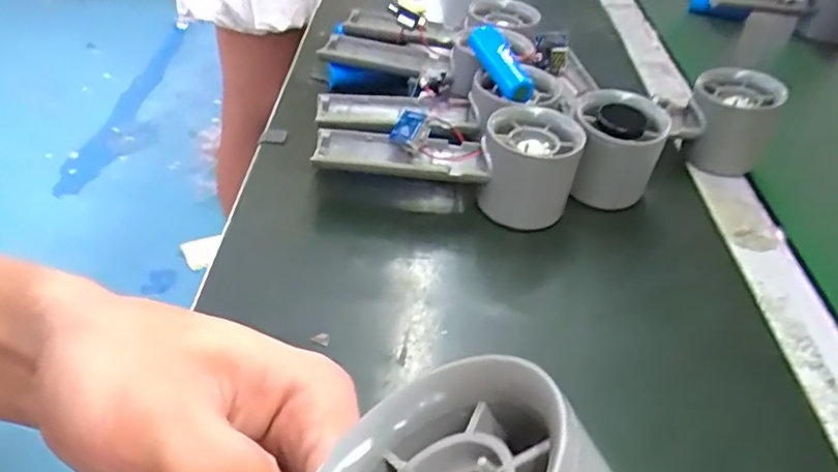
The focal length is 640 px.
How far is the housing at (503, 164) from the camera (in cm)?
39.7
